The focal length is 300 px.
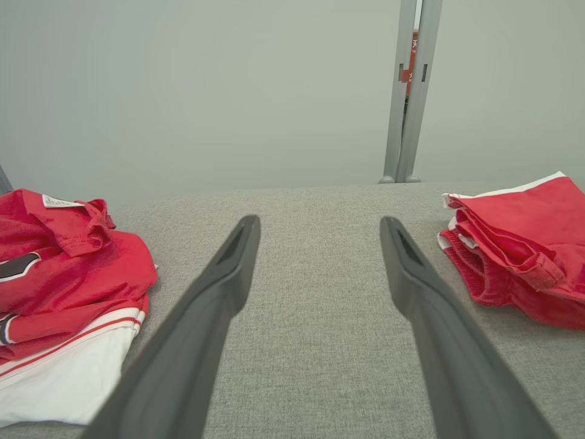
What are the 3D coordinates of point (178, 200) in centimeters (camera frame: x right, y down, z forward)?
(-16.3, -2.8, 43.4)

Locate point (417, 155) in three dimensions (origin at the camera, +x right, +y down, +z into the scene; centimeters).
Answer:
(30.5, -15.7, 70.2)

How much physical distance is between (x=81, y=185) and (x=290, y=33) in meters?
0.634

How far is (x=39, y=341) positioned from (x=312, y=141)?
1.924 ft

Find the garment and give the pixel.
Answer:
[554,256]

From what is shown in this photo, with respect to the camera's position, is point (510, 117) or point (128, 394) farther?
point (510, 117)

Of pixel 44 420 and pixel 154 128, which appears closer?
pixel 44 420

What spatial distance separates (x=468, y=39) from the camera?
0.561m

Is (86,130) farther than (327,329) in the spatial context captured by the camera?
Yes

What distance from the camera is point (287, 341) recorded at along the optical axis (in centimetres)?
22.4

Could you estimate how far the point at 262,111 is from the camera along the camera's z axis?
2.155 feet

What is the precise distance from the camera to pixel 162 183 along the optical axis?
0.762 m

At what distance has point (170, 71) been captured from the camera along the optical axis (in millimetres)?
619

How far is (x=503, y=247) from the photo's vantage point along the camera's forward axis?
0.210 metres

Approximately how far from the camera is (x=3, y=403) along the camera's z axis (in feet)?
0.633

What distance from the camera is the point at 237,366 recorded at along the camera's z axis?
0.212 metres

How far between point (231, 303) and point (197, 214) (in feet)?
1.079

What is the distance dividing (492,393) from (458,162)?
77.5 cm
